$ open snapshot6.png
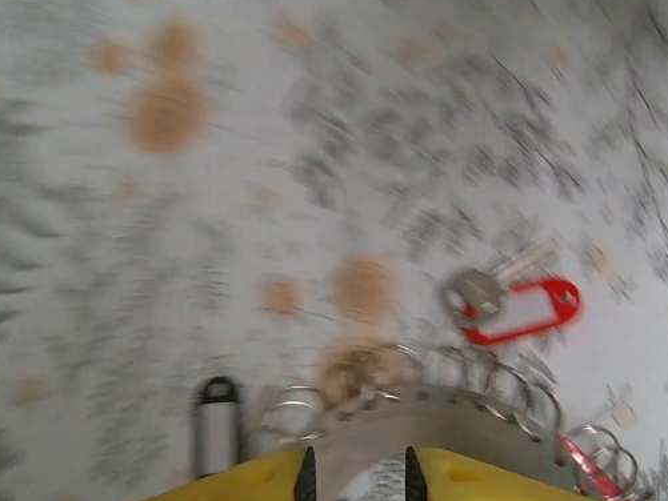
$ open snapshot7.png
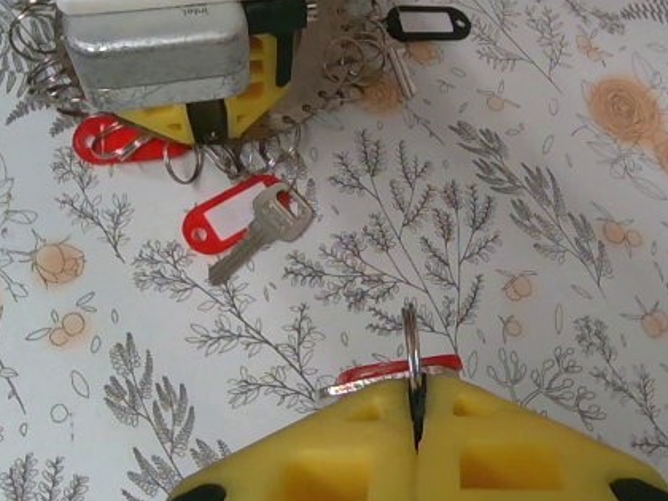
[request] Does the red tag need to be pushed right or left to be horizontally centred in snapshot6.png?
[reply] Left.
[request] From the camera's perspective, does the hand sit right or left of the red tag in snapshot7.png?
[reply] Right.
